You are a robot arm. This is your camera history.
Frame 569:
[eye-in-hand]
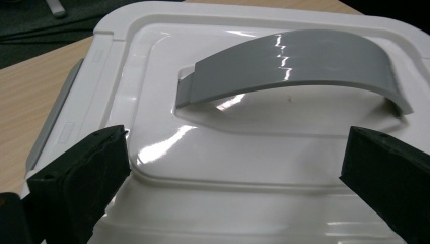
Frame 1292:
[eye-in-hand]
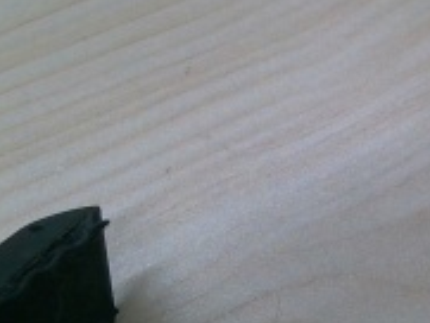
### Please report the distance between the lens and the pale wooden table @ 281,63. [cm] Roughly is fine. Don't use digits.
thirteen centimetres

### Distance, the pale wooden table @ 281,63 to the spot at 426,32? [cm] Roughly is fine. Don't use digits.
four centimetres

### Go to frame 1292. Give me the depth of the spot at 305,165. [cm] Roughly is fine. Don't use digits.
eleven centimetres

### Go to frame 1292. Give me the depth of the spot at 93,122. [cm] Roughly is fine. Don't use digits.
thirteen centimetres

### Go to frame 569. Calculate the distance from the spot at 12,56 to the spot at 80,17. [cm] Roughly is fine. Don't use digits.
forty-four centimetres

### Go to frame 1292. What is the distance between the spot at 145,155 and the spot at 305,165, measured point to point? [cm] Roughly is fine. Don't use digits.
four centimetres

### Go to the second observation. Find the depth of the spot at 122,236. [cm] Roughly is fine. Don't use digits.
eleven centimetres

